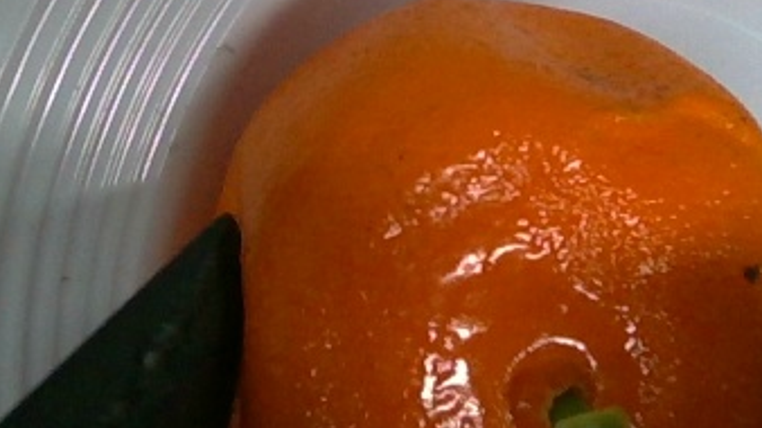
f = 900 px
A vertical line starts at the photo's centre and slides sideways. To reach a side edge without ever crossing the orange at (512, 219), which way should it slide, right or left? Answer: left
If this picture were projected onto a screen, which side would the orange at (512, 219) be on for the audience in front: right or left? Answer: right
